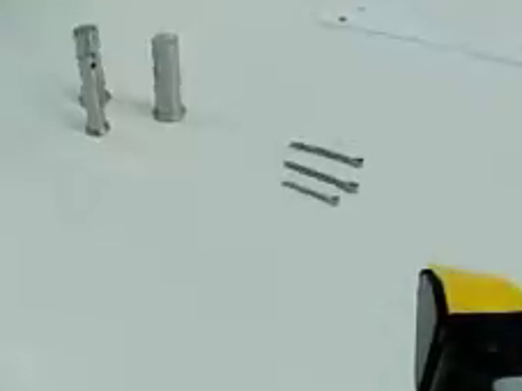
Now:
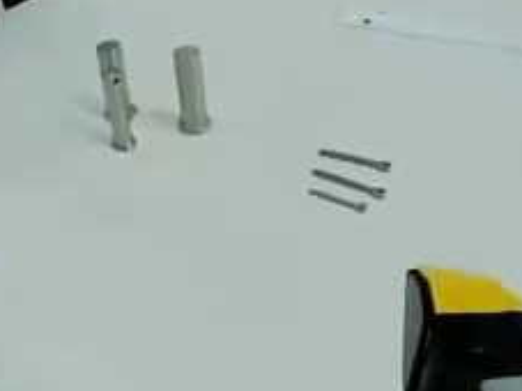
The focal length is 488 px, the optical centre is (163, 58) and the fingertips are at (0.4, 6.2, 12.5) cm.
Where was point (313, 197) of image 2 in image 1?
[286, 189]
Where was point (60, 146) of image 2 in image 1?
[35, 132]
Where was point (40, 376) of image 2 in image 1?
[22, 368]
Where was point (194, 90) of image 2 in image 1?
[170, 79]
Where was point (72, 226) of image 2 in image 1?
[47, 213]
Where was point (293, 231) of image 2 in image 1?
[268, 225]
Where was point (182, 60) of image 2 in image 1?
[159, 49]
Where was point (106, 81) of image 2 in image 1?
[83, 66]
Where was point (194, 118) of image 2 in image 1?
[169, 107]
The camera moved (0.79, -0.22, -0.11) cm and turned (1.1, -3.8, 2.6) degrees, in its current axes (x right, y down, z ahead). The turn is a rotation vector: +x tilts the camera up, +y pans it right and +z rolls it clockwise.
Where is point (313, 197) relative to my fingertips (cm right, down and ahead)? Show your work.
Match in image 1: (286, 189)
Lens distortion: too large to triangulate
Depth ~ 28.7 cm
Right of the camera ~ 9.4 cm
Down from the camera ~ 8.7 cm
Offset = (right, down, depth) - fingertips = (9.4, 8.7, 28.7) - (0.4, 6.2, 12.5) = (9.0, 2.5, 16.2) cm
Between the fingers? no
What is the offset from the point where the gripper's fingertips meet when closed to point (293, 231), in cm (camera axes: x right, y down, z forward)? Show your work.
Match in image 1: (268, 225)
Lens distortion: too large to triangulate
Depth ~ 26.5 cm
Right of the camera ~ 7.6 cm
Down from the camera ~ 10.0 cm
Offset = (right, down, depth) - fingertips = (7.6, 10.0, 26.5) - (0.4, 6.2, 12.5) = (7.2, 3.8, 14.0) cm
Between the fingers? no
